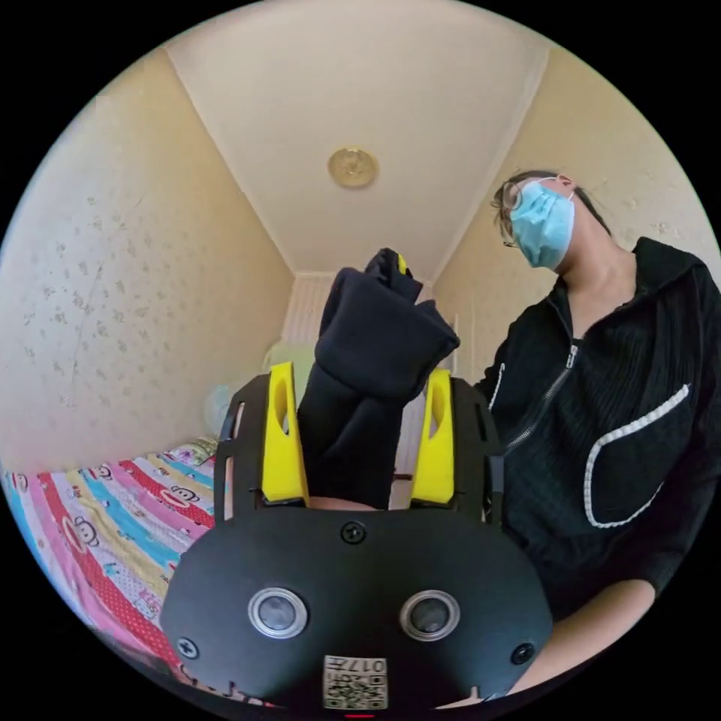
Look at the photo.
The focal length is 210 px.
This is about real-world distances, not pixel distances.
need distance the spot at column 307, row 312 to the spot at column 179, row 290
2.04 meters.
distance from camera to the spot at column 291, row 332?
3.18 meters.
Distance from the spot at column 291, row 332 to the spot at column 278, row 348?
0.35 meters.
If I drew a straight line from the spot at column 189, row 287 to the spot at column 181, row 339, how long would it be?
0.44 meters.
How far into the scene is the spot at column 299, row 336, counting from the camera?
3.17 meters.
